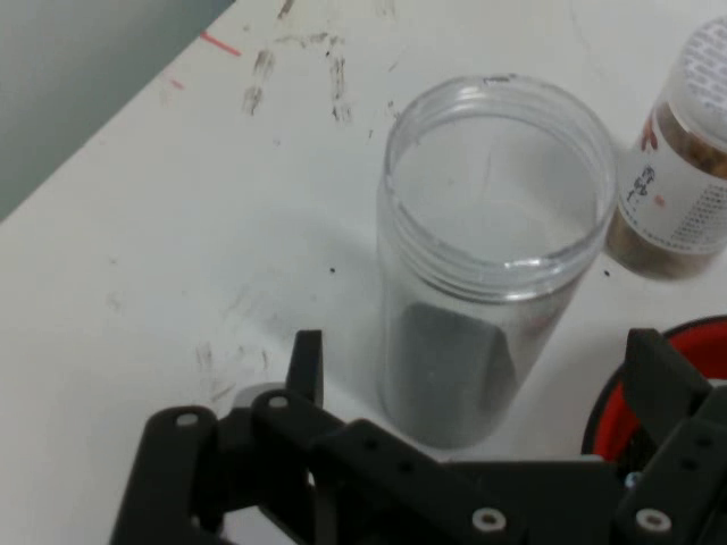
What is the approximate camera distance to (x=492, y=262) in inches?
6.85

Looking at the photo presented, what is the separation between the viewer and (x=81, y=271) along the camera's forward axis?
1.205 feet

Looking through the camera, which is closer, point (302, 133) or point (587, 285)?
point (587, 285)

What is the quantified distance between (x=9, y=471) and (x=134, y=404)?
0.202ft

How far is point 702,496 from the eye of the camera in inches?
3.90

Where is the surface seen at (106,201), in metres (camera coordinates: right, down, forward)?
(-0.145, -0.039, 0.388)

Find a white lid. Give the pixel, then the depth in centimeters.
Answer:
[705,70], 27.0 centimeters

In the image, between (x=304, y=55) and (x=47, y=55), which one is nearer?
(x=304, y=55)

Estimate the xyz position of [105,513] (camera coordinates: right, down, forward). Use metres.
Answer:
(-0.116, 0.108, 0.310)

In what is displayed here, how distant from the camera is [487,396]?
0.855 feet

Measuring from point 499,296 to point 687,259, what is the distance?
0.193 m

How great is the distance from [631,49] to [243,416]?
0.390m

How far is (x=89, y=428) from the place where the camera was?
1.076ft

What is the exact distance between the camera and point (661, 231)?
1.056 ft

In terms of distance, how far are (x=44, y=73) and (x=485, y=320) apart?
0.458 meters

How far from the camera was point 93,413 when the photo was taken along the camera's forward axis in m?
0.331

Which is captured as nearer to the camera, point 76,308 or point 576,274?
point 576,274

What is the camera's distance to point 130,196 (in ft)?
1.276

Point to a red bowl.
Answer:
[602, 411]

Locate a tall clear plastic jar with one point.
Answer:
(490, 254)
